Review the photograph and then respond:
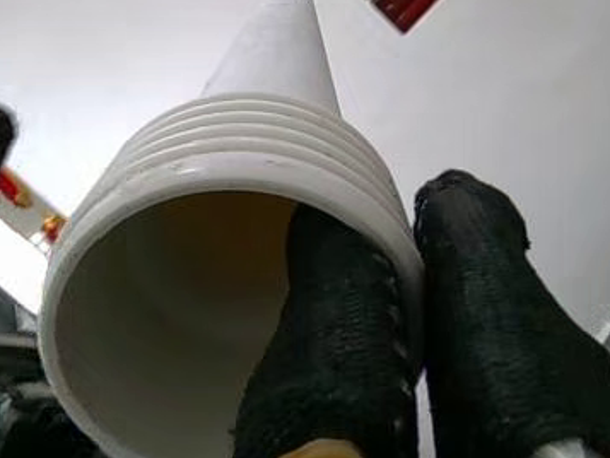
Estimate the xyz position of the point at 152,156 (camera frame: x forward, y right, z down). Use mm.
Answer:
(82, -18, -9)

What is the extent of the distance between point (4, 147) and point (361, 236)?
170 millimetres

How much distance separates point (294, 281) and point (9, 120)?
17.4 centimetres

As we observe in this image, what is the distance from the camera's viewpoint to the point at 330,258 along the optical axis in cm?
7.3

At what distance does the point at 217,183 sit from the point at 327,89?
0.217 ft

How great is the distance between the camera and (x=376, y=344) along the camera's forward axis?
0.065 meters

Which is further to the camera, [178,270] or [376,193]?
[178,270]

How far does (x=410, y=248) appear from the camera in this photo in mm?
78

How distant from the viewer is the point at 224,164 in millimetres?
76

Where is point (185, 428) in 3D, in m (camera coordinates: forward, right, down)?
(0.103, -0.017, 0.029)

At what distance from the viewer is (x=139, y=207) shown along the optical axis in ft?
0.251

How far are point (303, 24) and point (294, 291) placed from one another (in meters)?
0.122

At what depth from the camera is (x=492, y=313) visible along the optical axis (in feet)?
0.218

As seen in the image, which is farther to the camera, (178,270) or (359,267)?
(178,270)

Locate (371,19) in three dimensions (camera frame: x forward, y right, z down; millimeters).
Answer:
(1300, 130, -404)

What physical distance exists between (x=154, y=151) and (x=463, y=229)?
0.038 meters

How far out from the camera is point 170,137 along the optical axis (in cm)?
8.4

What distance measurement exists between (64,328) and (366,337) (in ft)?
0.143

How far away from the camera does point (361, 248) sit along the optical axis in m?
0.074

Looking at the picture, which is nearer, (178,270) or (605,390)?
(605,390)

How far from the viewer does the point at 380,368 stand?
6.5cm
